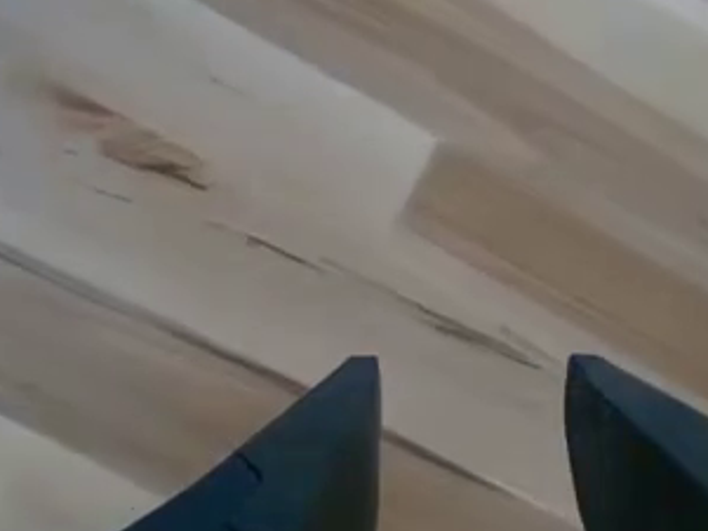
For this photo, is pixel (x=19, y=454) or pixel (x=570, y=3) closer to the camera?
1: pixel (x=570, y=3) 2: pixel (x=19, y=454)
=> 2
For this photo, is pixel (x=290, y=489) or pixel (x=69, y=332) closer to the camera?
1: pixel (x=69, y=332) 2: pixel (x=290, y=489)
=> 2
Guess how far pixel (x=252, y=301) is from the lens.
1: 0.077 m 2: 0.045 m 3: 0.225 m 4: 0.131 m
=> 3
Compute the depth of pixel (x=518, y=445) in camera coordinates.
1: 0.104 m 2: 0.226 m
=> 2
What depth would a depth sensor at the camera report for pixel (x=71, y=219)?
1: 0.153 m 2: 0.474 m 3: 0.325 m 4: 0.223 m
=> 4
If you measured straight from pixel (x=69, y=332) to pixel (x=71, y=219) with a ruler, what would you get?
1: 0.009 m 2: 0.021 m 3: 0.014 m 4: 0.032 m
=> 4
